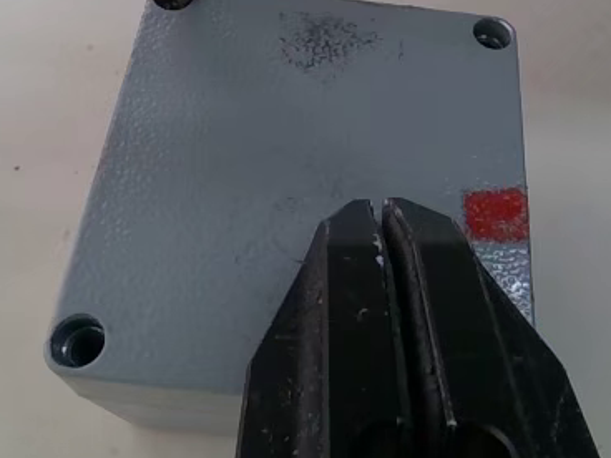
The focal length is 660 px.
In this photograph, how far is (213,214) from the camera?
4.02 inches

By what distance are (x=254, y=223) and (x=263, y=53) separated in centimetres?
3.3

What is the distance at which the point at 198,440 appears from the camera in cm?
14.4

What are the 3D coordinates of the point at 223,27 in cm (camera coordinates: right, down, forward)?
(-1.5, -3.7, 11.6)

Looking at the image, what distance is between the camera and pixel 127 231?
3.93 inches

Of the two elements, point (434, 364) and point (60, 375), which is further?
point (60, 375)

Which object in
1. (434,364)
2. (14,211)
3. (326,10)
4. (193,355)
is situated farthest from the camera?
(14,211)

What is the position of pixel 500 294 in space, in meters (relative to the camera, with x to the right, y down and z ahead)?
(0.022, 0.007, 0.073)

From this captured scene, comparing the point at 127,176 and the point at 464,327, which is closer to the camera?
the point at 464,327

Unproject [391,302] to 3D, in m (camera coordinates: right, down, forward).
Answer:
(0.009, 0.008, 0.072)

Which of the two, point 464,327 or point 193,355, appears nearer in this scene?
point 464,327

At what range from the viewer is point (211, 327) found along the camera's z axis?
9.6cm

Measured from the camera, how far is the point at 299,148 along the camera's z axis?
0.108 m

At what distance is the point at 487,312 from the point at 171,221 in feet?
0.171

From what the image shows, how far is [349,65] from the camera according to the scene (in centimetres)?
11.5

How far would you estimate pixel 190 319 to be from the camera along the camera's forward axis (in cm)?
9.6

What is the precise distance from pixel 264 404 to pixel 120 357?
37mm

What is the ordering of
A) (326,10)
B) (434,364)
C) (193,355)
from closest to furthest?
(434,364) → (193,355) → (326,10)

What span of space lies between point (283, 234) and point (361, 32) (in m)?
0.043

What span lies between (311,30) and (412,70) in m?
0.020

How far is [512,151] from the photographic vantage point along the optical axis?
0.109 meters

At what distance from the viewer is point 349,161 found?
10.7cm

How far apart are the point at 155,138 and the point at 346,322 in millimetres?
54
